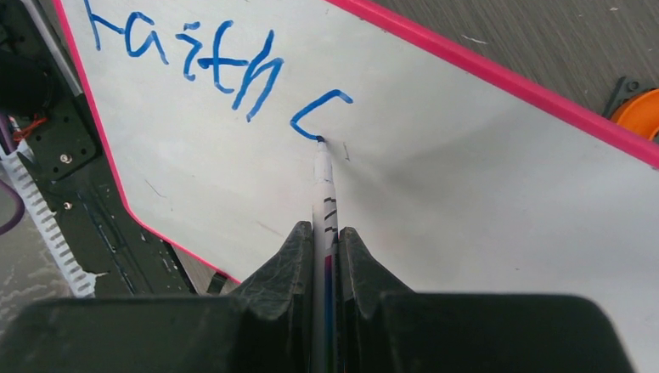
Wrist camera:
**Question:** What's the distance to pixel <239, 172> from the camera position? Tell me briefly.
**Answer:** About 9.0 inches.

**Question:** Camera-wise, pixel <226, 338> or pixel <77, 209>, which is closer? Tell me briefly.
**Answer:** Pixel <226, 338>.

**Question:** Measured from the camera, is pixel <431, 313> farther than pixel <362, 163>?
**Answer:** no

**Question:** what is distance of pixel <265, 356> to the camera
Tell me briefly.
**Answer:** Approximately 2.0 inches.

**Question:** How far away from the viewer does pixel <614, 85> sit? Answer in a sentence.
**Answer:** Pixel <614, 85> sits about 13.1 inches away.

